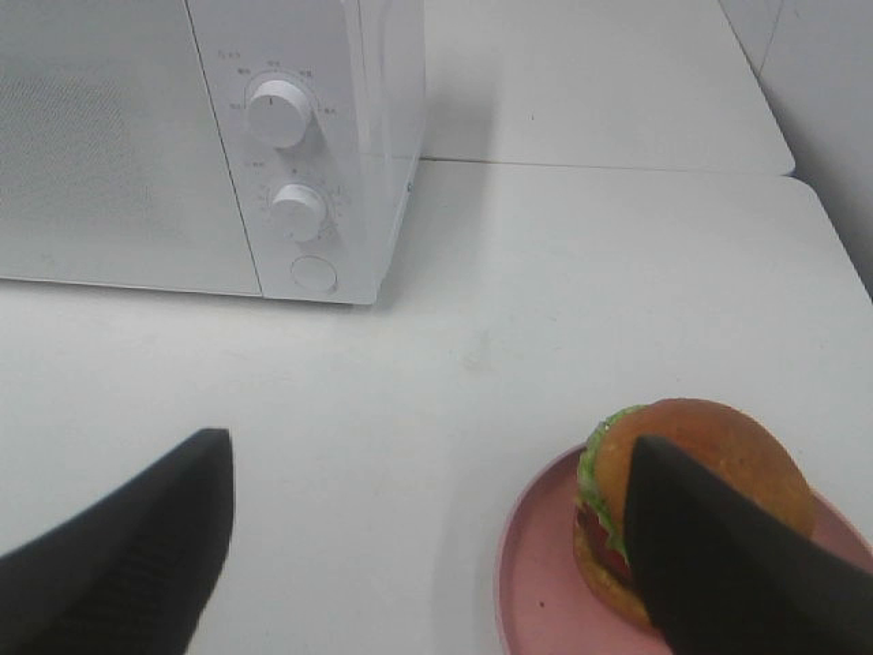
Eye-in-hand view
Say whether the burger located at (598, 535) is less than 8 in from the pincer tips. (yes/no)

No

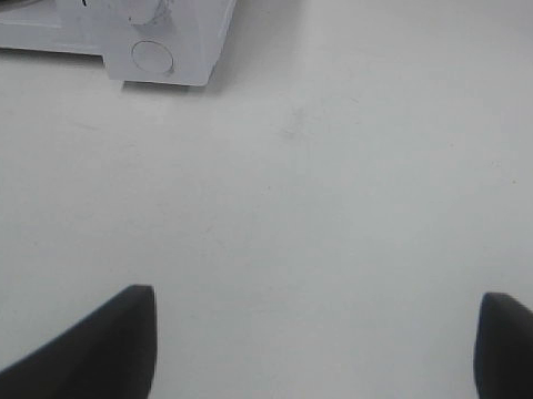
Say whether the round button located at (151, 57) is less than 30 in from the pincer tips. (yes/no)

Yes

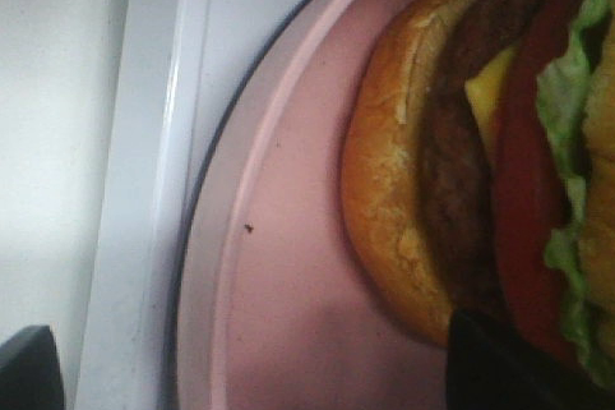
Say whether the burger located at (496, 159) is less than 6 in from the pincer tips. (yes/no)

Yes

